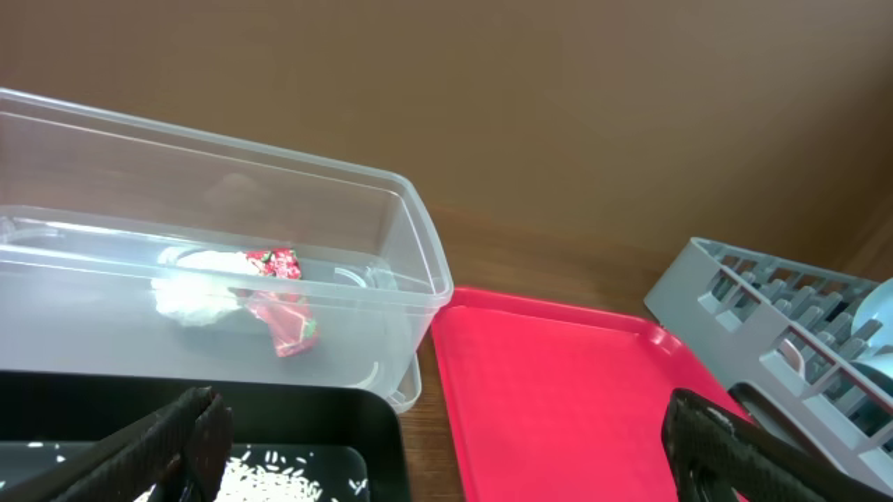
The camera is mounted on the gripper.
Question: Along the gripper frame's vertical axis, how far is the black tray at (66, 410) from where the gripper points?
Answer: 3.7 inches down

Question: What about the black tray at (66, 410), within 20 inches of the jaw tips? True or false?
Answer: true

